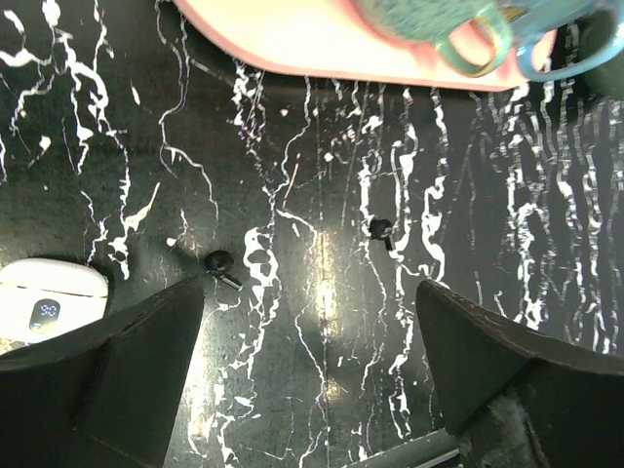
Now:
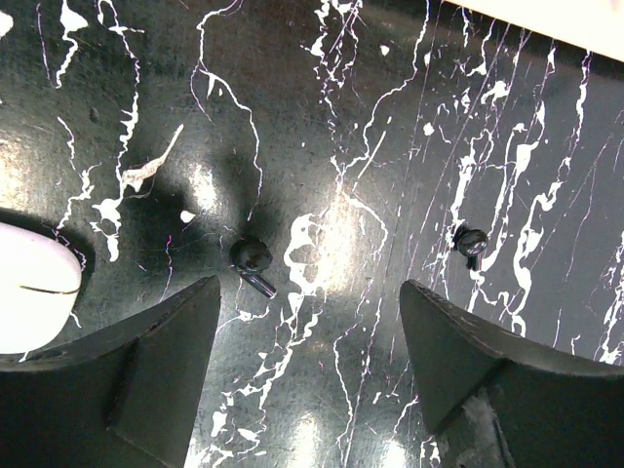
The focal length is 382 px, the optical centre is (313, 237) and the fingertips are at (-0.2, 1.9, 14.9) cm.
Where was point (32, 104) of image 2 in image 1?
[65, 186]
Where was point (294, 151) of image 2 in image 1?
[236, 187]
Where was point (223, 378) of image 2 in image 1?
[216, 357]
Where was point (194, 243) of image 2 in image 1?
[179, 259]
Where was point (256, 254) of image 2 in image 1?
[222, 258]
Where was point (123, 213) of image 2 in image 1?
[128, 245]
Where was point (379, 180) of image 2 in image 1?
[301, 197]
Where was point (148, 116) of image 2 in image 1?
[136, 181]
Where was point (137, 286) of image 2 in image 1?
[145, 294]
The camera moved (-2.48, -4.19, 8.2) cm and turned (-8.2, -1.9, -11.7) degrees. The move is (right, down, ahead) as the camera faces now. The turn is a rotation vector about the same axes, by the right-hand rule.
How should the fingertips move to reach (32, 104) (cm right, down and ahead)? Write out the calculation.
Same point in image 1: (65, 186)
Lens distortion: small
Without the rotation = (65, 186) rotated by (8.2, 1.9, 11.7) degrees = (95, 81)
Parallax in x = 95 - 32 = 63 px
Pixels from centre = 95 - 313 = -218 px
Depth = (focal length * move right - pixels from centre * move ahead) / parallax = (382 * (-2.48) - (-218) * 8.2) / 63 = (-947.36 - (-1787.6)) / 63 = 840.24 / 63 = 13.3 cm
Right of the camera = (x - centre x) * depth / focal length = (32 - 313) * 13.3 / 382 = -9.8 cm
Down from the camera = (y - centre y) * depth / focal length = (104 - 237) * 13.3 / 382 = -4.6 cm
From the fingertips = (right, down, depth) - fingertips = (-9.8, -4.6, 13.3) - (-0.2, 1.9, 14.9) = (-9.6, -6.5, -1.6) cm
Would the fingertips close on that exact spot? no
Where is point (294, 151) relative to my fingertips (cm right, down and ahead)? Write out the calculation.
Same point in image 1: (236, 187)
Lens distortion: small
Without the rotation = (236, 187) rotated by (8.2, 1.9, 11.7) degrees = (264, 117)
Parallax in y = 117 - 151 = -34 px
Pixels from centre = 117 - 237 = -120 px
Depth = (focal length * move down - pixels from centre * move ahead) / parallax = (382 * (-4.19) - (-120) * 8.2) / (-34) = (-1600.58 - (-984)) / (-34) = -616.58 / (-34) = 18.1 cm
Right of the camera = (x - centre x) * depth / focal length = (294 - 313) * 18.1 / 382 = -0.9 cm
Down from the camera = (y - centre y) * depth / focal length = (151 - 237) * 18.1 / 382 = -4.1 cm
From the fingertips = (right, down, depth) - fingertips = (-0.9, -4.1, 18.1) - (-0.2, 1.9, 14.9) = (-0.7, -6.0, 3.2) cm
Would the fingertips close on that exact spot? no
